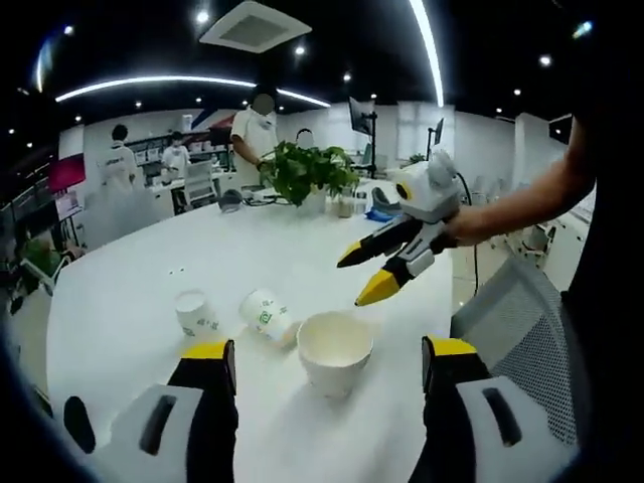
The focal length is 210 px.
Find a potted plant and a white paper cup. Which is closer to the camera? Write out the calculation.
Potted plant: at (300, 173), depth ≈ 73.2 cm
White paper cup: at (334, 339), depth ≈ 20.0 cm
Compare the depths: 20.0 < 73.2
Closer to the camera: white paper cup
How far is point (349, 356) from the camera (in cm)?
17.7
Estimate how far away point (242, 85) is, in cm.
325.9
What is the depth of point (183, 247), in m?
0.593
